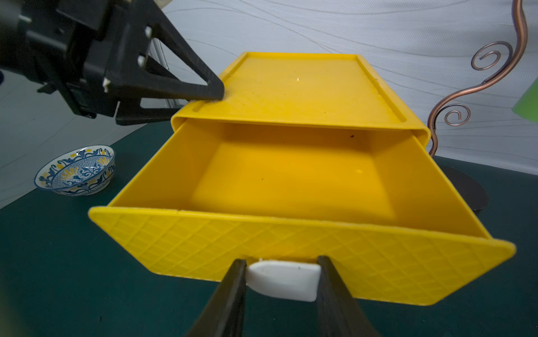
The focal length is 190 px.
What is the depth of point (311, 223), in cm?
7.4
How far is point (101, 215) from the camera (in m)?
0.08
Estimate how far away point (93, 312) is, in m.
0.24
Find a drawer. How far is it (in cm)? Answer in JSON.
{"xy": [204, 242], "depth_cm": 8.7}
